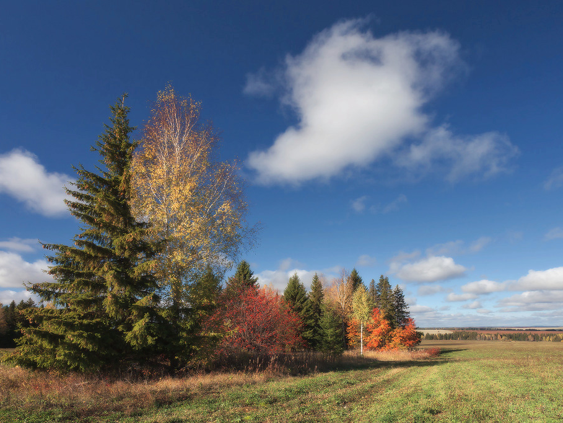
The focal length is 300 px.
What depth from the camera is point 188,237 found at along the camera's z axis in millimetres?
16114

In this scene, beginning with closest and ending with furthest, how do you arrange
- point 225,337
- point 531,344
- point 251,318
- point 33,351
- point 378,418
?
point 378,418 → point 33,351 → point 225,337 → point 251,318 → point 531,344

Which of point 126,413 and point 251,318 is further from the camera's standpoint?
point 251,318

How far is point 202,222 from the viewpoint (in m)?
16.6

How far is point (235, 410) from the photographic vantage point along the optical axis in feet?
30.6

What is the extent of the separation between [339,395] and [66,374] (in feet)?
37.6

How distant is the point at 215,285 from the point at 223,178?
20.2 ft

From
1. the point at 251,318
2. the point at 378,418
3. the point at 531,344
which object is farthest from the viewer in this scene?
the point at 531,344

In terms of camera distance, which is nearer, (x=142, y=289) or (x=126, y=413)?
(x=126, y=413)

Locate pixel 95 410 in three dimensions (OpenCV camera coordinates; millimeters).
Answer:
(-5427, 5826, 8980)

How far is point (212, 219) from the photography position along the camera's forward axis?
55.7 ft

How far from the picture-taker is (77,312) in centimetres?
1318

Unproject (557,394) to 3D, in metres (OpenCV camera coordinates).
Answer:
(10.44, 6.92, 11.26)

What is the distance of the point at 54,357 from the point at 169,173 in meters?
9.91

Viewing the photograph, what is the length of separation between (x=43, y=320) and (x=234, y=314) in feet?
34.1

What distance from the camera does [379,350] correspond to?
4306cm

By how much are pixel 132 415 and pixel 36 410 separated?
280cm

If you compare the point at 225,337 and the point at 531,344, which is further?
the point at 531,344

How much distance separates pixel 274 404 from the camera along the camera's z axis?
1029 cm

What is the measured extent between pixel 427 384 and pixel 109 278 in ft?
50.9

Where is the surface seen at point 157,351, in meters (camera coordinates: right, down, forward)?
(-5.83, 6.58, 14.34)

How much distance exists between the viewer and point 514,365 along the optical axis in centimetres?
2142

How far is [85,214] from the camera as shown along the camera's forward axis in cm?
1466
